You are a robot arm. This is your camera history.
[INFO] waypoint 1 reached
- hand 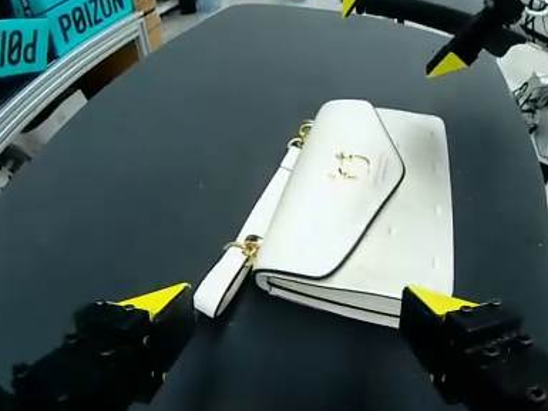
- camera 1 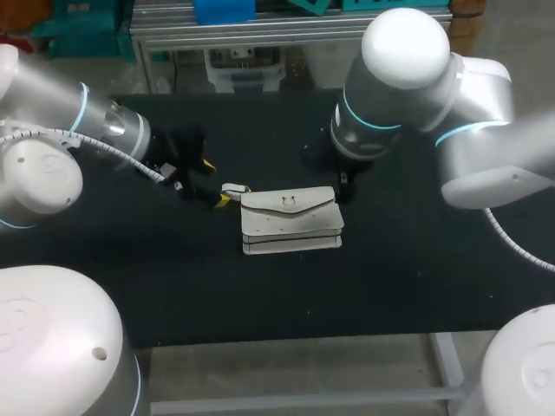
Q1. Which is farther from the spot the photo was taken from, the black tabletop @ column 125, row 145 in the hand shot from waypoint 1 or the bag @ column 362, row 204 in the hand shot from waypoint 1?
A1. black tabletop

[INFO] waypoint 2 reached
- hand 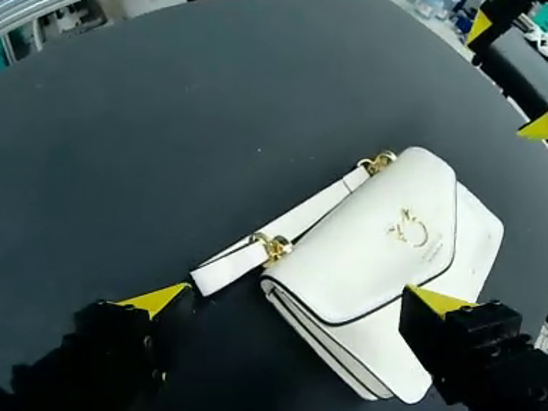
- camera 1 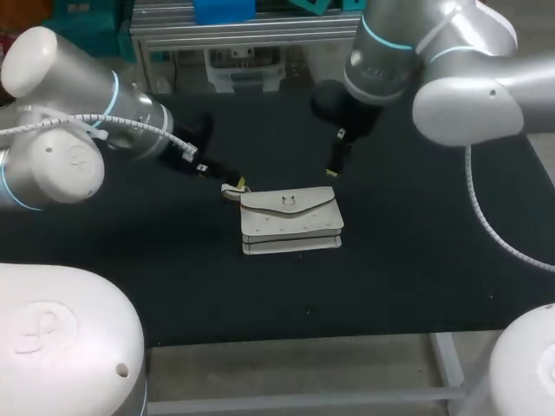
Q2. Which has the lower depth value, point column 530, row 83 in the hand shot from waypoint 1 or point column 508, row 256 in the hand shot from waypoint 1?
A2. point column 508, row 256 in the hand shot from waypoint 1

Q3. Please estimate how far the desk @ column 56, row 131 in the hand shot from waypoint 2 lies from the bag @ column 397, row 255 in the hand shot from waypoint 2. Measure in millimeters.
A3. 325

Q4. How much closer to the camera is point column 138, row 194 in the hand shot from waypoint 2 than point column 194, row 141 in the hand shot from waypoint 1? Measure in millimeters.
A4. 106

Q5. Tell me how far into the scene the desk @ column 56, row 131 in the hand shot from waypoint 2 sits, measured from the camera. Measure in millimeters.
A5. 237

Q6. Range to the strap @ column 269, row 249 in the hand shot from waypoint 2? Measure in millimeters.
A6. 198

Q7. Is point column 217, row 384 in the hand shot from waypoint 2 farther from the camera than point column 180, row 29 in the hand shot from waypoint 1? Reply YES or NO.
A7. NO

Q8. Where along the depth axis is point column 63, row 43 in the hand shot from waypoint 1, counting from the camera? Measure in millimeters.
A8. 620

